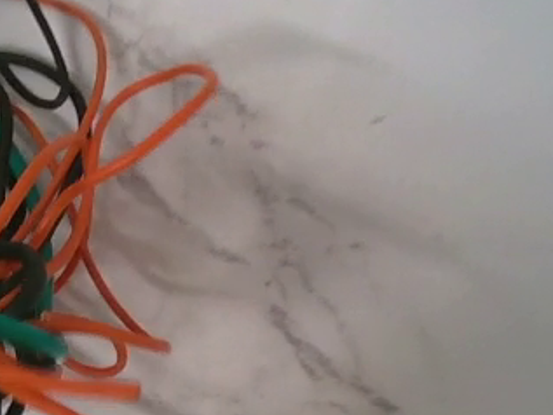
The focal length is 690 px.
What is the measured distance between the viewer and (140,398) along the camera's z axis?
0.131 metres

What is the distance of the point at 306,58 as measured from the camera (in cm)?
13.3

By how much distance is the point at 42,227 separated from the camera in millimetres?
118

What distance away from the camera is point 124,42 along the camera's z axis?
0.137 meters

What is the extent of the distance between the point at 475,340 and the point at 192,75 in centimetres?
7.2

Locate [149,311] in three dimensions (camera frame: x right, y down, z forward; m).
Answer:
(-0.025, 0.020, 0.132)

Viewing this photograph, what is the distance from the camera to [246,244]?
132 mm

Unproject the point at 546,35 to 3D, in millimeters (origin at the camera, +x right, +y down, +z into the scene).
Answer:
(46, -29, 130)

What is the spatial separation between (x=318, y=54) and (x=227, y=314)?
51 mm

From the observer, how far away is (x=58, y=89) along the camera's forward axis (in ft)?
0.450

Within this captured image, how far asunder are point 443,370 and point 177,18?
0.083 m

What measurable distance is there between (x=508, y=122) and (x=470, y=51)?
1.4 cm

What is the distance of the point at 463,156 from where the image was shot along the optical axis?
0.129 m

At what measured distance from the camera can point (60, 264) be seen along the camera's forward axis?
5.02 inches

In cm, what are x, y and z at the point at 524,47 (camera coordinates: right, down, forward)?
(4.2, -2.7, 13.0)

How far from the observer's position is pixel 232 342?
0.428 ft
